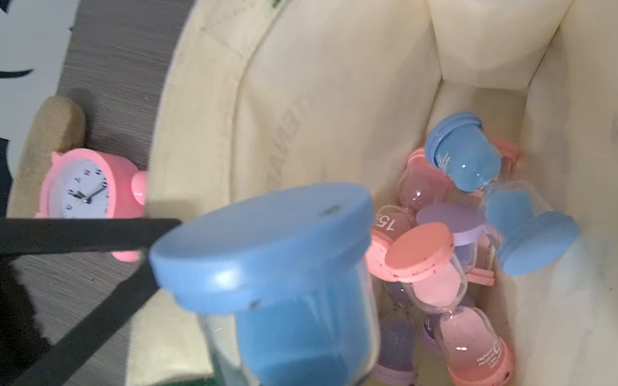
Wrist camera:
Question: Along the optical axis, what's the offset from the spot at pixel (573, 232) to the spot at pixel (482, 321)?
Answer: Close to 1.3 inches.

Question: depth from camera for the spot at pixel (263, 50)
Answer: Close to 5.7 inches.

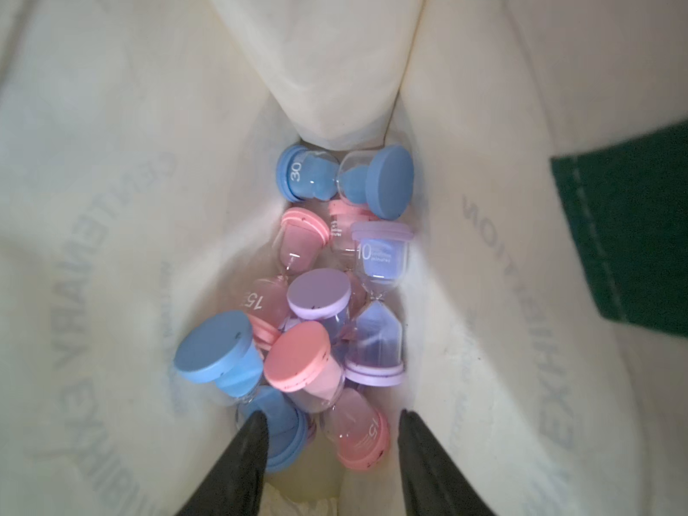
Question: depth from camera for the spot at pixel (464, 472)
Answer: Close to 4.9 inches.

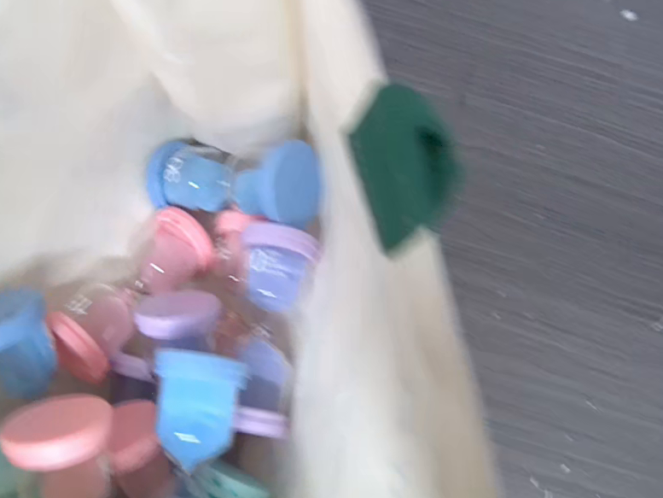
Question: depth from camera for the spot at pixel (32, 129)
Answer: Close to 9.6 inches.

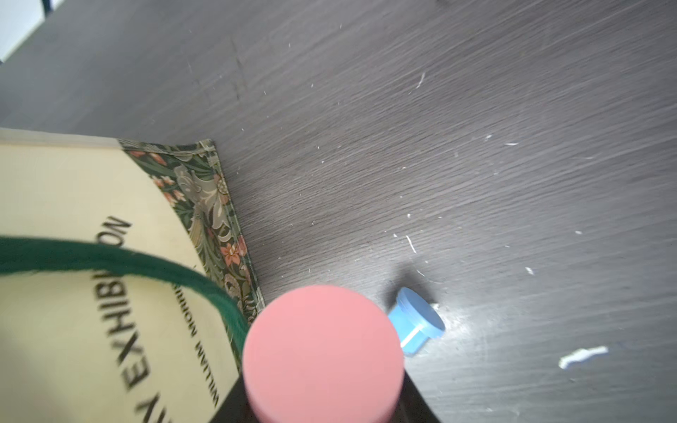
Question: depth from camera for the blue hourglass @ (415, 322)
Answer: Close to 7.5 inches.

